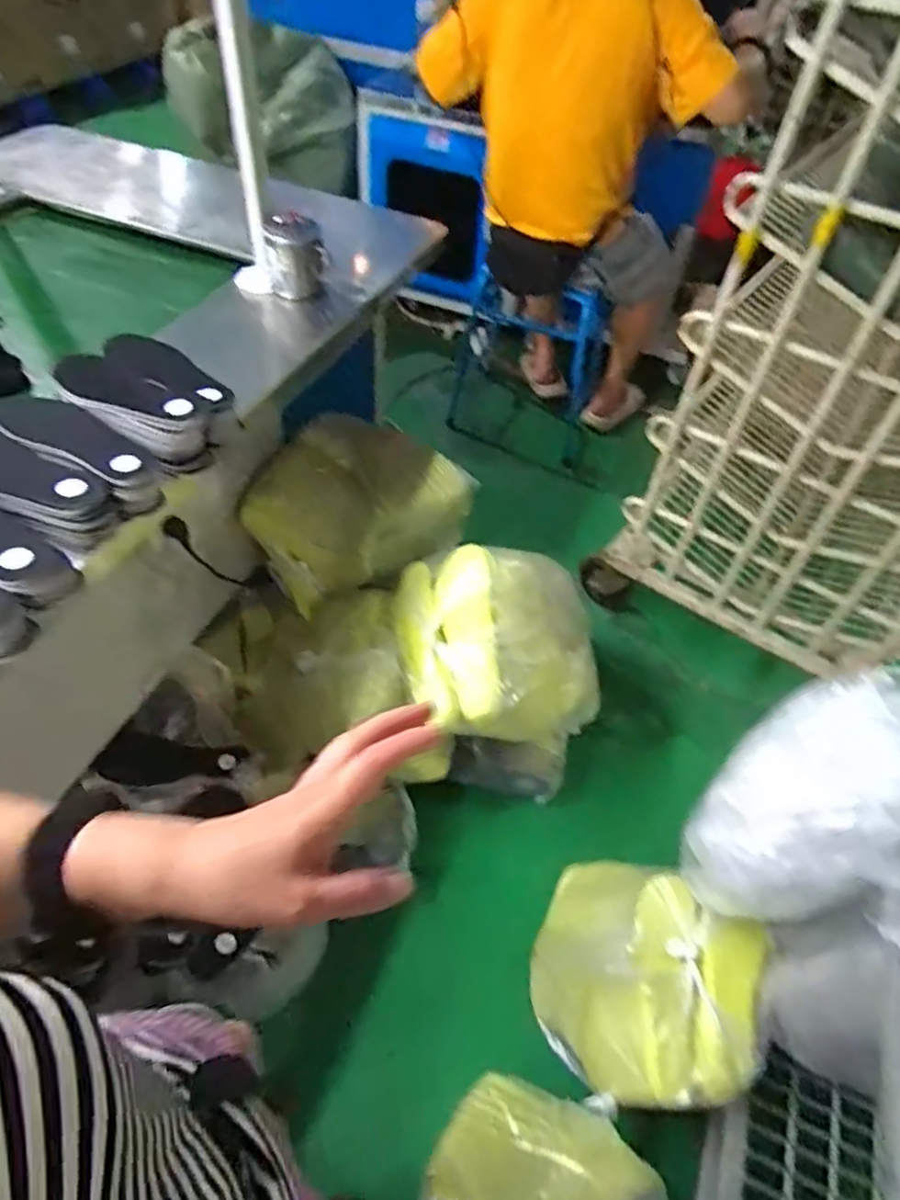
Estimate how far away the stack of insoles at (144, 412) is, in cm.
88.3
